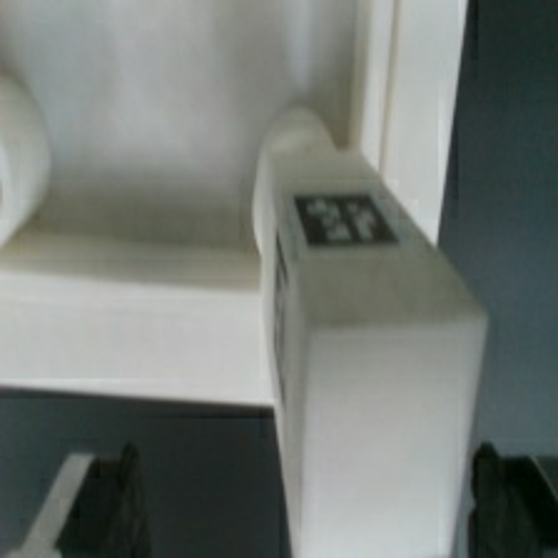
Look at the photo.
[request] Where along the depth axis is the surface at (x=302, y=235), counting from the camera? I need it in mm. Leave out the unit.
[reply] 81
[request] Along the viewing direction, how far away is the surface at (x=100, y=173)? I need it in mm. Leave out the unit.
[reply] 157
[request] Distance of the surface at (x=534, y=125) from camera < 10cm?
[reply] No.
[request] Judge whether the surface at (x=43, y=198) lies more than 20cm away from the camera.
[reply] No.
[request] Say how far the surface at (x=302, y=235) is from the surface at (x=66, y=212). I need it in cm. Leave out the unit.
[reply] 12.1
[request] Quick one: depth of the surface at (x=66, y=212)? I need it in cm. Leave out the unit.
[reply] 16.0
